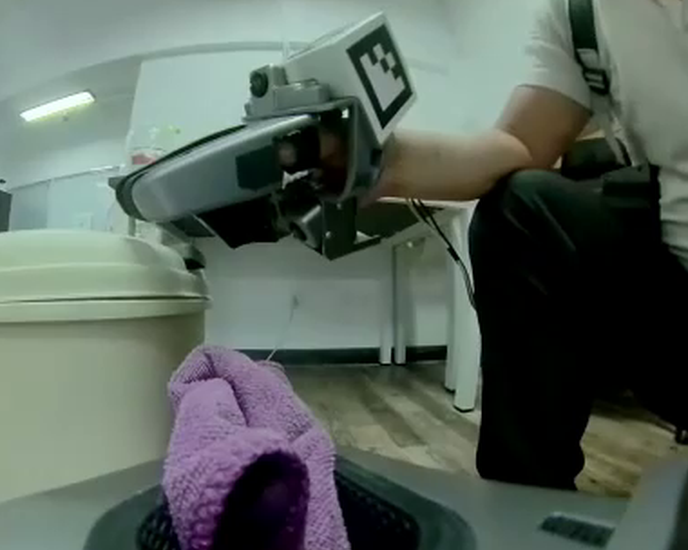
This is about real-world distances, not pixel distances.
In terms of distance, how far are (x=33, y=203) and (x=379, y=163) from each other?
16.591 feet

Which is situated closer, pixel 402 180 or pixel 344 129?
pixel 344 129

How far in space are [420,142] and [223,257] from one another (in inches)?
52.87

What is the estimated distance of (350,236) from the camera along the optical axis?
212 mm

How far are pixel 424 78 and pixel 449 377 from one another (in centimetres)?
194.8

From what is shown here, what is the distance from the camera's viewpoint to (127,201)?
10.2 centimetres

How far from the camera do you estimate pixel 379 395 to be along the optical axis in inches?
39.98

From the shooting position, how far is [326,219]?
18.8 cm

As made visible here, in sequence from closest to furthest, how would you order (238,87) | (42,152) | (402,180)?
(402,180), (238,87), (42,152)

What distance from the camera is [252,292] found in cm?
140.7

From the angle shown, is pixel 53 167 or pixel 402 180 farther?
pixel 53 167

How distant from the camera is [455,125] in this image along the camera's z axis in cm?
182.6

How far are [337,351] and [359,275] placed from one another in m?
0.445

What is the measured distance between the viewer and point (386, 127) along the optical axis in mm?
170

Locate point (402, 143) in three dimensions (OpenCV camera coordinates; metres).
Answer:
(0.051, -0.107, 0.225)

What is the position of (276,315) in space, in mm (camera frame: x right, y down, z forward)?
(-360, 217, 1433)

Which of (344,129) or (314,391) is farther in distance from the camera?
(314,391)

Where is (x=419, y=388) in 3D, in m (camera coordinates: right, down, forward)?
(0.336, 0.470, 1.132)

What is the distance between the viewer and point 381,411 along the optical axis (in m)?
0.853

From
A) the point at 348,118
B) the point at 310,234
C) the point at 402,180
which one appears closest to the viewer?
the point at 348,118

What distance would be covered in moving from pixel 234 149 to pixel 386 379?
1274mm

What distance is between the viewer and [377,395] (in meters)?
1.013

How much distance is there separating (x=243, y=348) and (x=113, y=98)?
3555 millimetres
